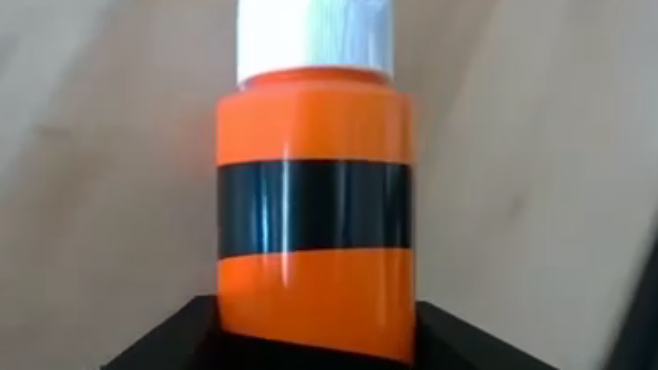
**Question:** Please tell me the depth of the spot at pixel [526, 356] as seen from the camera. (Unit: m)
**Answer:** Approx. 0.083 meters

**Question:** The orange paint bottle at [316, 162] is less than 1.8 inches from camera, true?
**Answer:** No

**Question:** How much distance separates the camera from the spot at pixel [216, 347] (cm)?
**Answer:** Approx. 9.4 centimeters

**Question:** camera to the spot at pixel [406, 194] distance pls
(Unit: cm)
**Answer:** Approx. 9.2 centimeters

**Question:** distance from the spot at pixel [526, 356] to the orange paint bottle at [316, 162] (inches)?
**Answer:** Approx. 1.6 inches

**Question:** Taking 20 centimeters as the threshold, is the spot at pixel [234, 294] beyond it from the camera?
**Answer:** No

